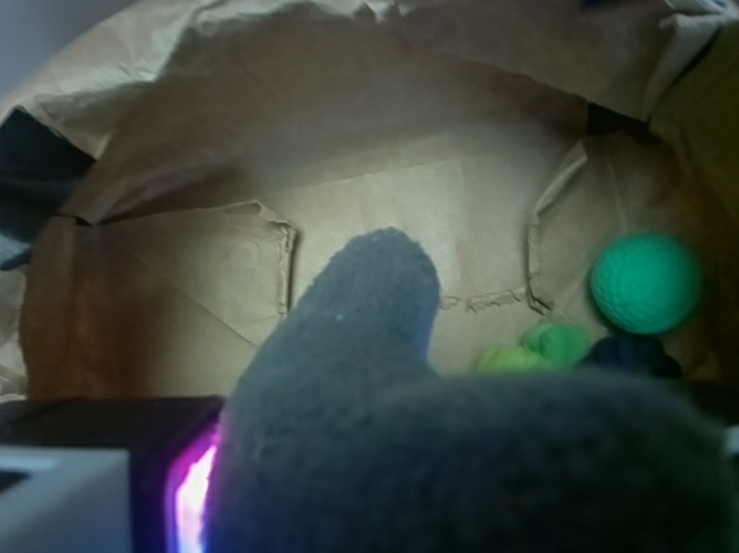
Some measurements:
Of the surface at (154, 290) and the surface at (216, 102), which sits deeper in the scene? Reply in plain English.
Between the surface at (154, 290) and the surface at (216, 102), the one lying at greater depth is the surface at (154, 290).
